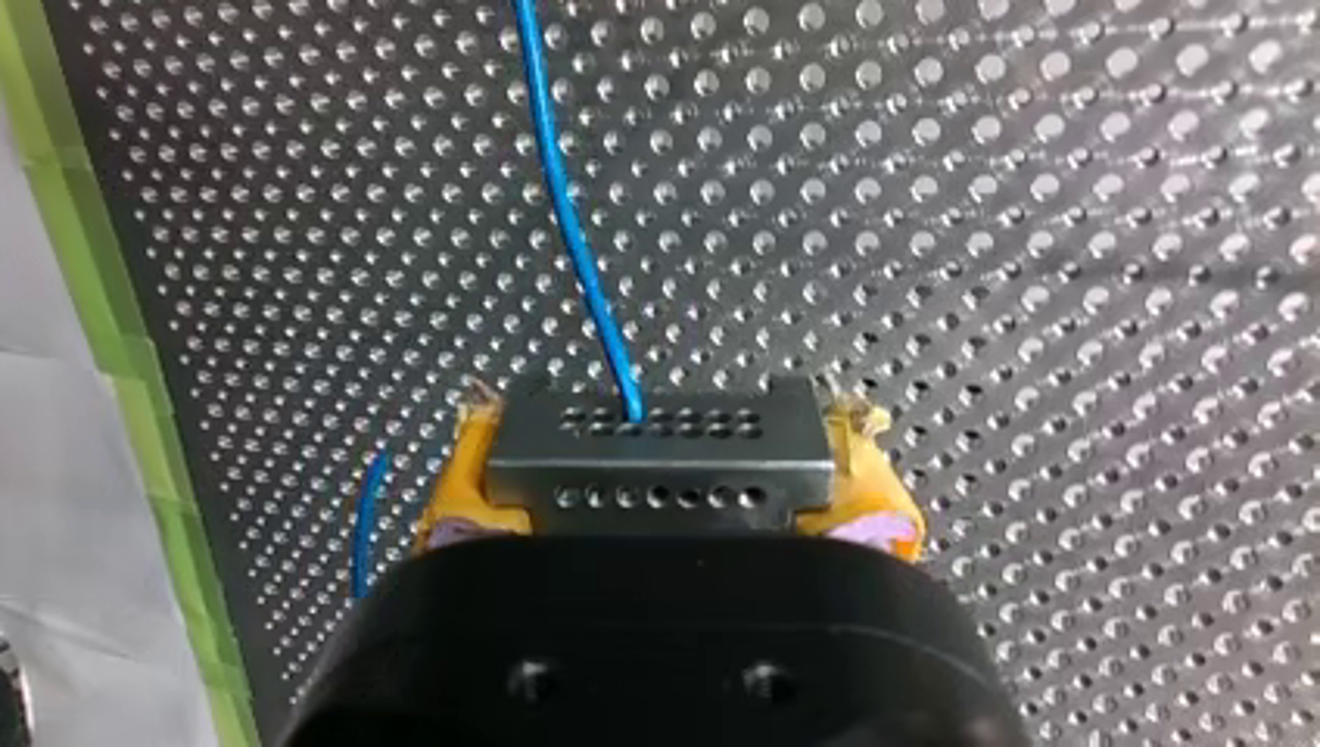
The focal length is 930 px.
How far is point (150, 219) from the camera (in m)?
0.48
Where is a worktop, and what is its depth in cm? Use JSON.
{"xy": [1010, 234], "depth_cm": 33.6}
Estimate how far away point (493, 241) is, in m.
0.41
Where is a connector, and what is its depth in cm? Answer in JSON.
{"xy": [655, 437], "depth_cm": 11.8}
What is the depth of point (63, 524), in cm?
64.3
